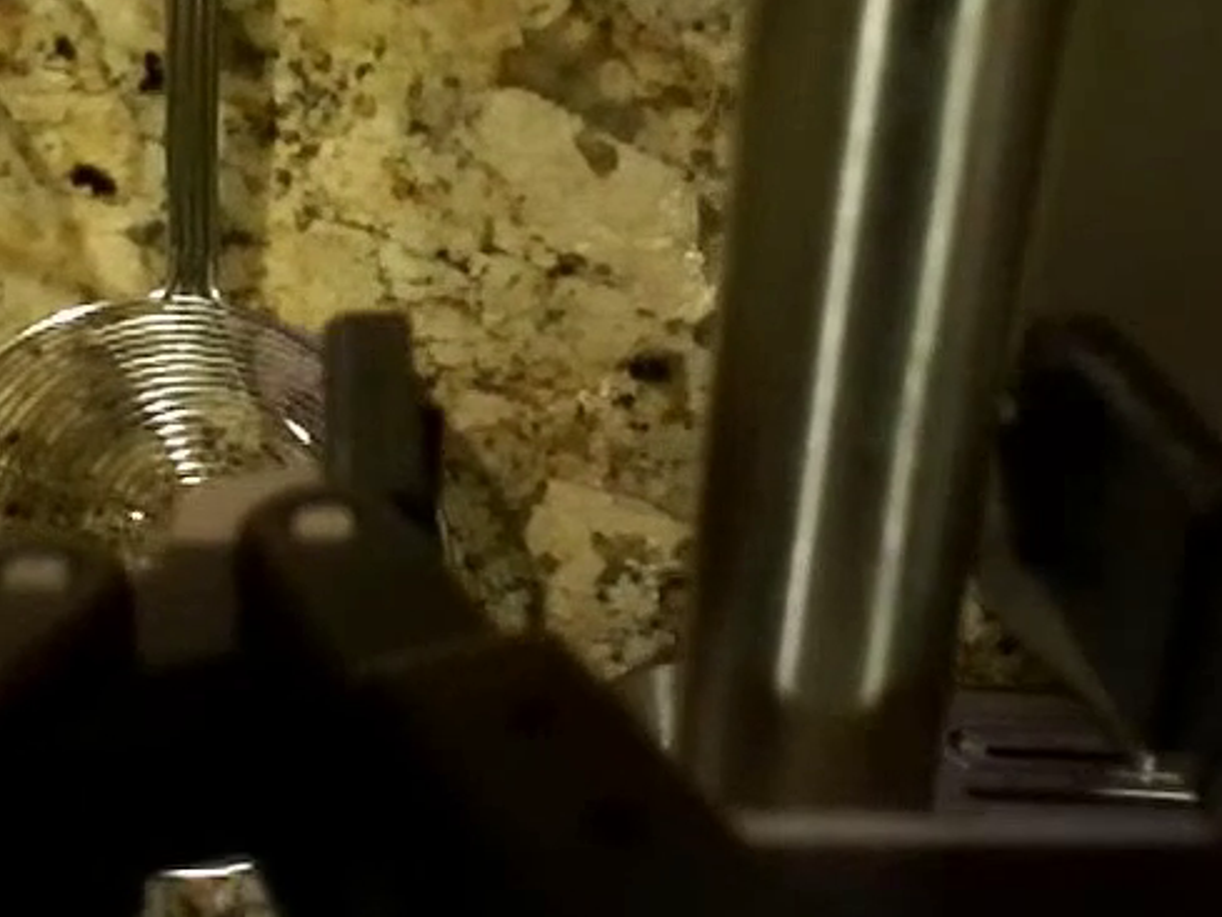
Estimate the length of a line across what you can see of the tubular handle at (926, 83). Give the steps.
True size ≈ 1.9 cm
Opposite edges: (747, 57), (1049, 101)
Size in pixels = sqrt((1049 - 747)^2 + (101 - 57)^2) = 305 px
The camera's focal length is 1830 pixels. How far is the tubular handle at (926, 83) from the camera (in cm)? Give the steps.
Distance from the camera = focal length * true size / size in pixels = 1830 * 1.9 / 305 = 11.4 cm
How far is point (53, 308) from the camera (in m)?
0.461
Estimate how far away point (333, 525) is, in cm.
12.4
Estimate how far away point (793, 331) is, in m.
0.122
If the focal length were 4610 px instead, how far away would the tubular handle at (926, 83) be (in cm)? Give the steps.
Distance from the camera = focal length * true size / size in pixels = 4610 * 1.9 / 305 = 28.7 cm
